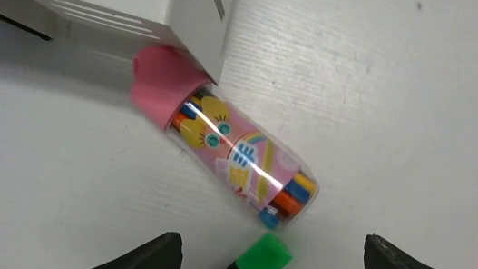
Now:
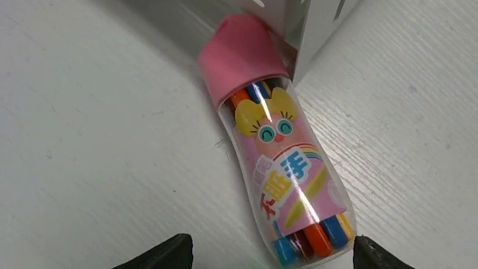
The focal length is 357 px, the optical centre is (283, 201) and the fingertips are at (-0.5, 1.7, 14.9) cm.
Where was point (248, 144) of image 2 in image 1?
[203, 153]
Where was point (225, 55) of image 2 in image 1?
[151, 91]
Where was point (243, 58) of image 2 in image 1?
[167, 88]
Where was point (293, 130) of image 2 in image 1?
[231, 128]
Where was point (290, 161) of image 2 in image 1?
[241, 151]
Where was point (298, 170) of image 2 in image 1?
[249, 157]
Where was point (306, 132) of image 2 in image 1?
[242, 123]
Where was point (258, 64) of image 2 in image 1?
[180, 87]
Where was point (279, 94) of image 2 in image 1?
[208, 102]
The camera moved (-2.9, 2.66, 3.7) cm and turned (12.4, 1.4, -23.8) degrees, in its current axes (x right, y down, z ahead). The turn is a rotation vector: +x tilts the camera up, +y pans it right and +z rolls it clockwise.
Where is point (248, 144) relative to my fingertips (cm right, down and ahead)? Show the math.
Match in image 1: (203, 153)
Lens distortion: small
With the camera's turn undone = (203, 153) rotated by (-12.4, -1.4, 23.8) degrees = (206, 199)
Parallax in y = 199 - 144 = 55 px
Pixels from centre = 199 - 201 = -2 px
Depth = (focal length * move down - pixels from centre * move ahead) / parallax = (357 * 2.66 - (-2) * 3.7) / 55 = (949.62 - (-7.4)) / 55 = 957.02 / 55 = 17.4 cm
Right of the camera = (x - centre x) * depth / focal length = (248 - 283) * 17.4 / 357 = -1.7 cm
Down from the camera = (y - centre y) * depth / focal length = (144 - 201) * 17.4 / 357 = -2.8 cm
From the fingertips = (right, down, depth) - fingertips = (-1.7, -2.8, 17.4) - (-0.5, 1.7, 14.9) = (-1.2, -4.5, 2.5) cm
Between the fingers? no
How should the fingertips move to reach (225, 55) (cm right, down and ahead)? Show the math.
Match in image 1: (151, 91)
Lens distortion: small
With the camera's turn undone = (151, 91) rotated by (-12.4, -1.4, 23.8) degrees = (187, 126)
Parallax in y = 126 - 55 = 71 px
Pixels from centre = 126 - 201 = -75 px
Depth = (focal length * move down - pixels from centre * move ahead) / parallax = (357 * 2.66 - (-75) * 3.7) / 71 = (949.62 - (-277.5)) / 71 = 1227.12 / 71 = 17.3 cm
Right of the camera = (x - centre x) * depth / focal length = (225 - 283) * 17.3 / 357 = -2.8 cm
Down from the camera = (y - centre y) * depth / focal length = (55 - 201) * 17.3 / 357 = -7.1 cm
From the fingertips = (right, down, depth) - fingertips = (-2.8, -7.1, 17.3) - (-0.5, 1.7, 14.9) = (-2.3, -8.8, 2.4) cm
Between the fingers? no
